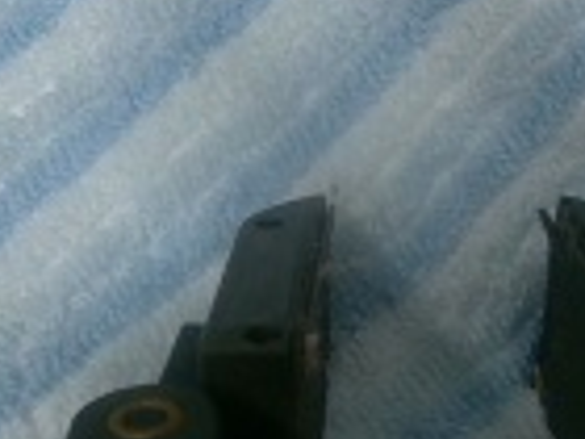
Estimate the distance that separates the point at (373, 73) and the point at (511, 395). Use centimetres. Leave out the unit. 5.4
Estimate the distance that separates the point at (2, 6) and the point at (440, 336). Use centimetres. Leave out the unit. 8.2
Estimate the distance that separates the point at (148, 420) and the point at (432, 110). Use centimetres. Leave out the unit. 6.9
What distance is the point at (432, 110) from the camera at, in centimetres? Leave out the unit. 12.7
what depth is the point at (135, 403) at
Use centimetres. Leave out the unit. 7.4
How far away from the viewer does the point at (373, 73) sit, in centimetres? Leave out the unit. 13.0
